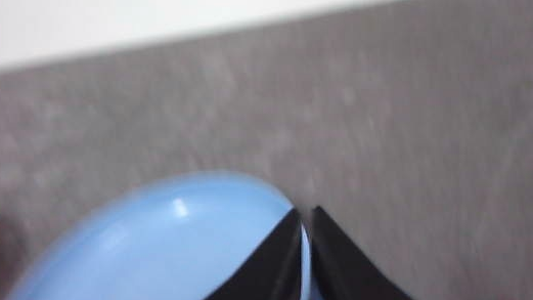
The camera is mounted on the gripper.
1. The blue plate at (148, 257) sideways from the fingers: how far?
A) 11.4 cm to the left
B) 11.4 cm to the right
A)
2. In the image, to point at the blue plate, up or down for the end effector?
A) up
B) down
B)
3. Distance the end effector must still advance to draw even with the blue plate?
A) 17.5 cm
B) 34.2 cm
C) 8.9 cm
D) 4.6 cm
A)
